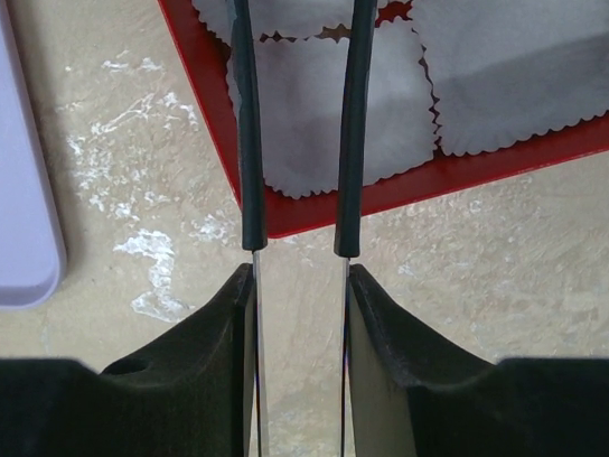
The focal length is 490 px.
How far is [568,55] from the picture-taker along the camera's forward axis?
8.04 inches

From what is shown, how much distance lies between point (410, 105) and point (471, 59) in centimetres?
3.1

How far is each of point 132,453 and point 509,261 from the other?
0.24 m

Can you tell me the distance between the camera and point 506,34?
20.1 cm

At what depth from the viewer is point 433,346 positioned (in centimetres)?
8.4

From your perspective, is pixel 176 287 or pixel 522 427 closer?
pixel 522 427

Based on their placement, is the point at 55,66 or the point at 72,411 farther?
the point at 55,66

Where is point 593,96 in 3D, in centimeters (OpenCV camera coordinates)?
(12.3, -5.6, 20.3)

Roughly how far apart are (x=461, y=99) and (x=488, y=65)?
20mm

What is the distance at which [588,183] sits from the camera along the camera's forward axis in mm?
232

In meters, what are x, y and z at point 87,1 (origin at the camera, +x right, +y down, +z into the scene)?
(-0.098, -0.103, 0.218)

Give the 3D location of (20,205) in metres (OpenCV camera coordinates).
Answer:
(-0.151, -0.012, 0.259)

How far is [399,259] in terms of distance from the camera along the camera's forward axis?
256 mm

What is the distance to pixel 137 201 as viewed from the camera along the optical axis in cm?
25.5

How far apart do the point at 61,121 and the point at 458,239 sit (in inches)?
8.22

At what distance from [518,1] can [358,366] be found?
170mm

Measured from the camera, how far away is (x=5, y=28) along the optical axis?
21.7 centimetres

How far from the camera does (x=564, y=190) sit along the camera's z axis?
0.768 feet

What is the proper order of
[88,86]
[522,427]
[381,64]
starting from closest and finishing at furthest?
[522,427]
[381,64]
[88,86]

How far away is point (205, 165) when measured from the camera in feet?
0.80

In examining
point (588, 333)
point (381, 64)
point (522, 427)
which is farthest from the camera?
point (588, 333)

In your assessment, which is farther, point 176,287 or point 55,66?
point 176,287

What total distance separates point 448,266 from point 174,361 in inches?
8.00
